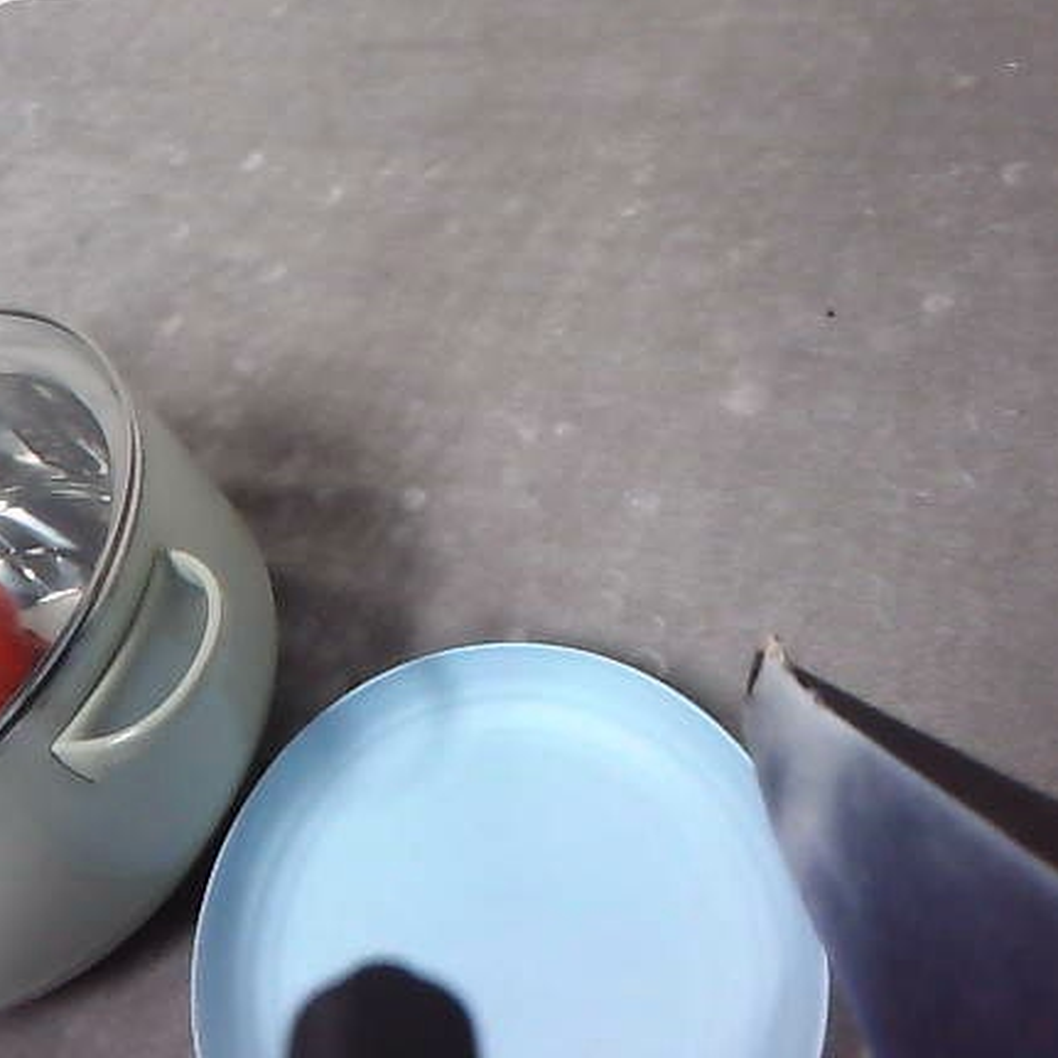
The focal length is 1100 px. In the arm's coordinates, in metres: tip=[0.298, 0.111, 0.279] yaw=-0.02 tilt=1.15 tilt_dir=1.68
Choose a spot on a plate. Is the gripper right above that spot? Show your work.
Plate: at (506, 862)
Where the gripper would land: below the image
Error right in the image: about -0.022 m
Error up in the image: about 0.090 m
Image right, in the arm's axes = (cos(yaw), sin(yaw)) = (cos(-0.02), sin(-0.02)) = (1.000, -0.020)
Image up, in the arm's axes = (-sin(yaw), cos(yaw)) = (0.020, 1.000)
Move = error right * image right + error up * image up = -0.022 * (1.000, -0.020) + 0.090 * (0.020, 1.000) = (-0.020, 0.090) m
New position = tip + move = (0.298, 0.111) + (-0.020, 0.090) = (0.278, 0.201) m
Length of the move = sqrt((-0.020)^2 + 0.090^2) = 0.092 m
Lined up (within 0.02 m)? 0.092 >= 0.02, so no
